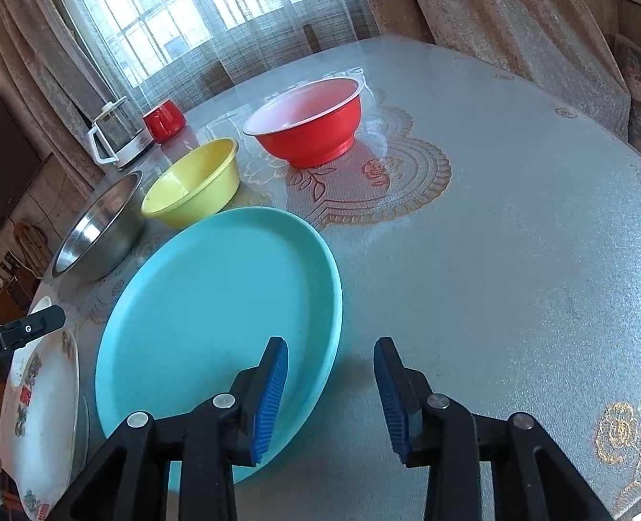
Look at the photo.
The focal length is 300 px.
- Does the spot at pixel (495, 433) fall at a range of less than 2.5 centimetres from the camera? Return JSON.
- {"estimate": false}
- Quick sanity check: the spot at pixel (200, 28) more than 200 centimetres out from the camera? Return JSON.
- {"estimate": false}
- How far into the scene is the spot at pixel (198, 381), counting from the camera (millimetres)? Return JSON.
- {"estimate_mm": 155}
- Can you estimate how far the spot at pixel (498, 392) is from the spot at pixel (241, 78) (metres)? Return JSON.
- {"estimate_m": 1.180}
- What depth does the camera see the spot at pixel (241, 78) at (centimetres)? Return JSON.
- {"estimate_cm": 93.4}
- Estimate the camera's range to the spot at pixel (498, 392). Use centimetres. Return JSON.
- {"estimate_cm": 10.2}
